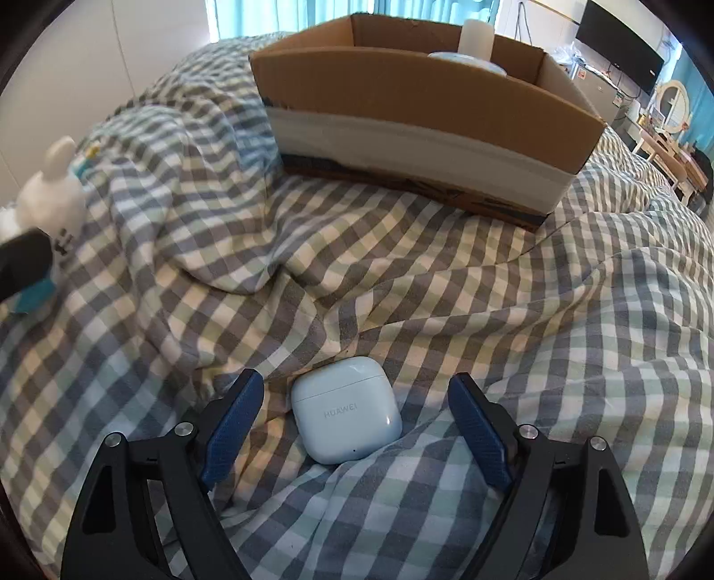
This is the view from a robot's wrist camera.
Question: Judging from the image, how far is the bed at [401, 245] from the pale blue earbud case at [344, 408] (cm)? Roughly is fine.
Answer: 10 centimeters

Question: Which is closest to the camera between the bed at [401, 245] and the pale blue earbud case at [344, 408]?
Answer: The pale blue earbud case

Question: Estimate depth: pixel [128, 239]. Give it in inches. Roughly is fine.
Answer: 4 inches

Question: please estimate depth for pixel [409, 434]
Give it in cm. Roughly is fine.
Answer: 11 centimeters

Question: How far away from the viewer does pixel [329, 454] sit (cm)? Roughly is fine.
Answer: 11 centimeters

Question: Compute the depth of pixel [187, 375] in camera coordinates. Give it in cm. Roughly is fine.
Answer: 10 centimeters

